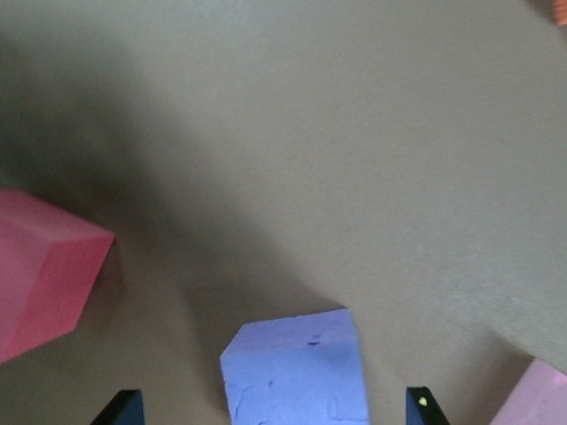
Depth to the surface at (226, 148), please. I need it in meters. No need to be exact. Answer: Roughly 0.25m from the viewpoint.
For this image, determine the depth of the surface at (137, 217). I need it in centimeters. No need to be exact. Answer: I'd estimate 25cm.
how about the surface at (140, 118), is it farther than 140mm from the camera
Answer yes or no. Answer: Yes
